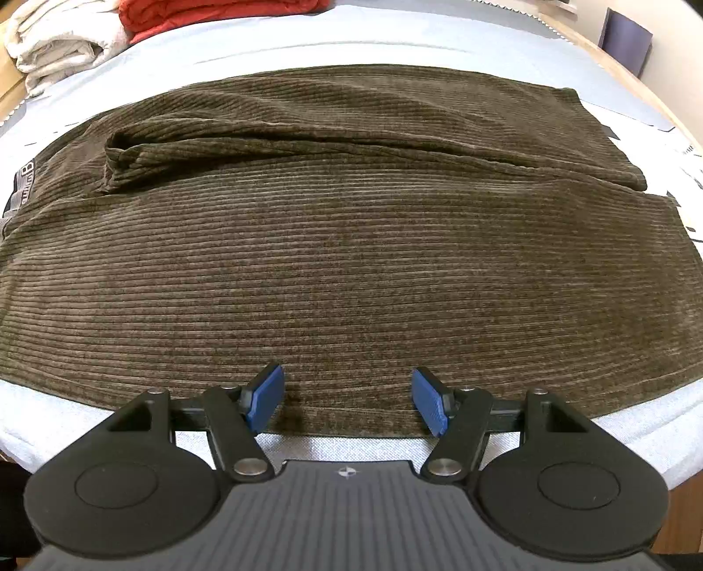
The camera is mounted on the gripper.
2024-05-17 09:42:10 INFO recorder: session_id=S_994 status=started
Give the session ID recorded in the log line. S_994
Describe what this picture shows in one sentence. A dark brown ribbed piece of fabric lies partly folded on a pale padded surface, with a black two-armed gripper with blue tips in the foreground and folded white and red cloth at the top left.
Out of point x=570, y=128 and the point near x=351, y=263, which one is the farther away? point x=570, y=128
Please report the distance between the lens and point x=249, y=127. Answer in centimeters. 27.0 cm
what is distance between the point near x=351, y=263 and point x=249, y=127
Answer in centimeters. 17.0 cm
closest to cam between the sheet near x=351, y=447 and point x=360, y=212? the sheet near x=351, y=447
